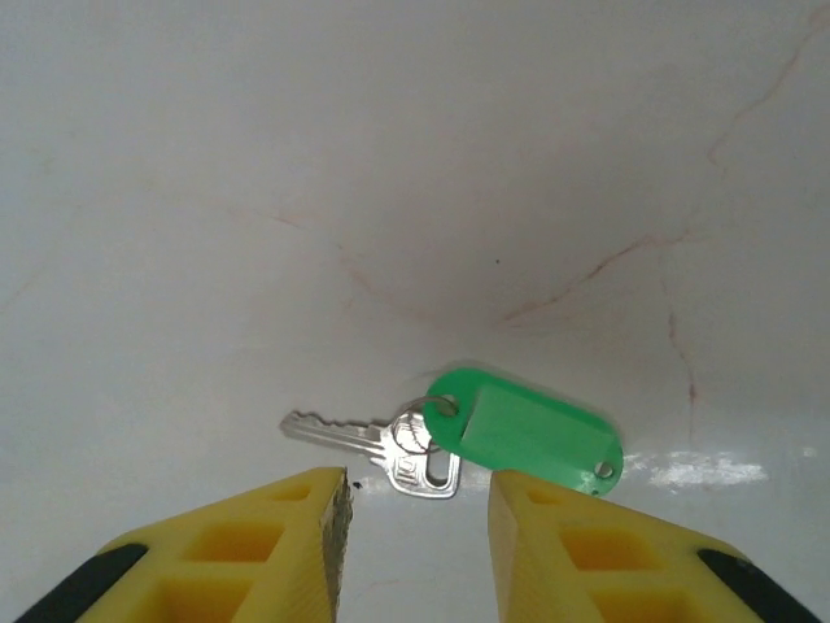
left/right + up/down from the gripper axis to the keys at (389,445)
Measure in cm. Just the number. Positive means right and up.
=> [-1, -2]
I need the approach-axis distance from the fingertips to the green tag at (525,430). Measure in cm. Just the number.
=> 3
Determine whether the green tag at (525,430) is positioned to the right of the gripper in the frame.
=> Yep
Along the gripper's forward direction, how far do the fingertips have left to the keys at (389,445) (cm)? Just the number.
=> 4
